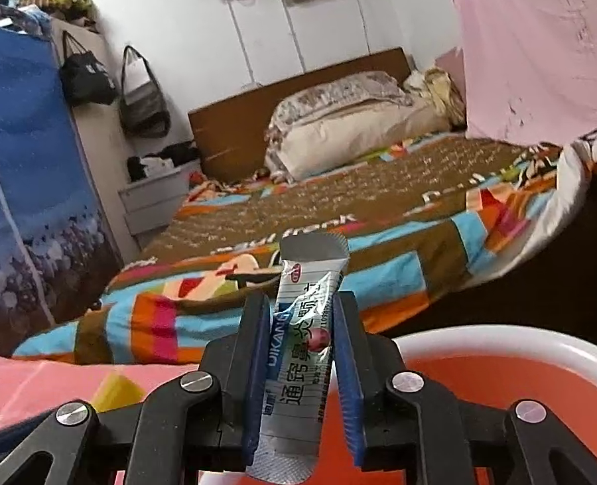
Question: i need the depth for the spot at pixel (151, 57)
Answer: 239 cm

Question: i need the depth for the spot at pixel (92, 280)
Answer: 160 cm

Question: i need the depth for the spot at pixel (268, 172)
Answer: 235 cm

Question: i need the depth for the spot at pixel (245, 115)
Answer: 240 cm

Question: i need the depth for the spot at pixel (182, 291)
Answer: 70 cm

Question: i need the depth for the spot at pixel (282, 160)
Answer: 192 cm

